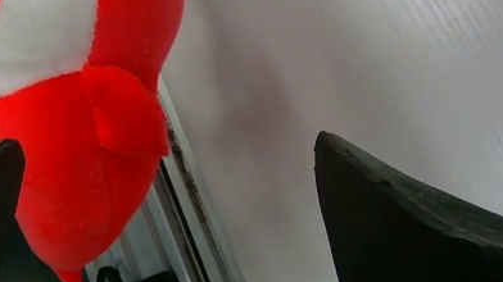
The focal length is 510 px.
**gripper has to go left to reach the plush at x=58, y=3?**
yes

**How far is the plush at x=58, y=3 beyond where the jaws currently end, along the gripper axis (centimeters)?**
5

